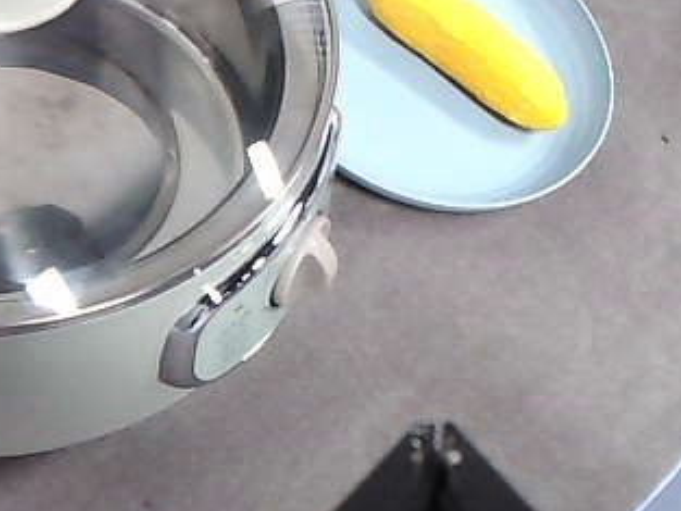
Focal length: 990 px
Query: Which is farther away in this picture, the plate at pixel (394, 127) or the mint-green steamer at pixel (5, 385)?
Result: The plate is deeper.
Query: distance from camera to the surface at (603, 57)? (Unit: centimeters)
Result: It's about 54.6 centimeters away.
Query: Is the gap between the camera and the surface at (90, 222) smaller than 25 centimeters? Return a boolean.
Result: False
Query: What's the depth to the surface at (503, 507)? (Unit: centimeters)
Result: Around 10.4 centimeters.
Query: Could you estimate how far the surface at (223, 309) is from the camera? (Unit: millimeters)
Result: Estimated at 344 millimeters.
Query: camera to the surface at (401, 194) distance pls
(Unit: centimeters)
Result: Depth: 49.2 centimeters.
